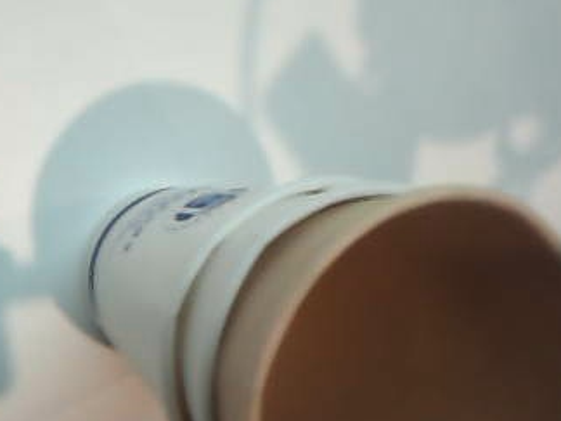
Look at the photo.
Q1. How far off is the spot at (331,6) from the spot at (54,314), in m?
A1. 0.130 m.

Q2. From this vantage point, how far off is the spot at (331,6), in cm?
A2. 26.0 cm.

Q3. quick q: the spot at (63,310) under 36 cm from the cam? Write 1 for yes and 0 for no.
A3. 1

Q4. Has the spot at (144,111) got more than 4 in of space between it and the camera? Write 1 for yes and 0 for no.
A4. 1

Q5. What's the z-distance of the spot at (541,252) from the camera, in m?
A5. 0.149 m.

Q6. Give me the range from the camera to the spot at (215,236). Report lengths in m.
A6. 0.160 m.

